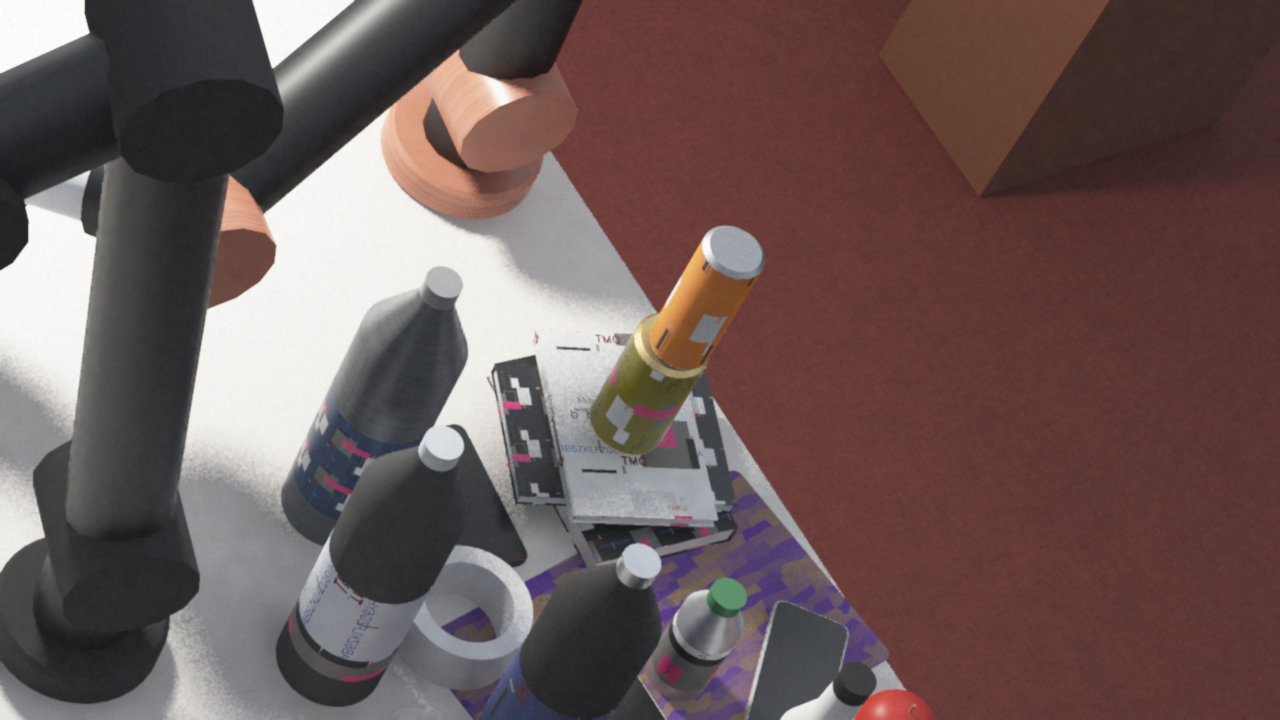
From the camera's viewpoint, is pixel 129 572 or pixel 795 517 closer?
pixel 129 572

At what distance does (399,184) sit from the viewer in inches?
131.85

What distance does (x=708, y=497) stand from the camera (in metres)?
3.207

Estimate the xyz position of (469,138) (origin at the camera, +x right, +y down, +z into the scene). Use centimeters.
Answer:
(-14.6, -19.0, 326.3)

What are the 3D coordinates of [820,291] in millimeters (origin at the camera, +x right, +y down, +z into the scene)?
(212, -80, 4462)

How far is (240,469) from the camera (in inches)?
122.67

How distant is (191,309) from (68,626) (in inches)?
16.48

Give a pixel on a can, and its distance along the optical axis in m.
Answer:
(707, 297), 3.039 m

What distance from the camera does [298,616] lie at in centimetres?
297.0

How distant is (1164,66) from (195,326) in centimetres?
224.2

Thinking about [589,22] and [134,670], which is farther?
[589,22]

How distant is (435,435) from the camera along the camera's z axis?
110.44 inches

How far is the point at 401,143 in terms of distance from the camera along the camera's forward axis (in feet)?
10.945

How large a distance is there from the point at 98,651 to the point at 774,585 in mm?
615

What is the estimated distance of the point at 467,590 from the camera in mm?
3108

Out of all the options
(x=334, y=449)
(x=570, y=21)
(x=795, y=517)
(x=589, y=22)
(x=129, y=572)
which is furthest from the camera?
(x=589, y=22)

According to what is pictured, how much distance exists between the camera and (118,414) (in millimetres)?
2665

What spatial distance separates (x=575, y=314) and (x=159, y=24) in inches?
40.24
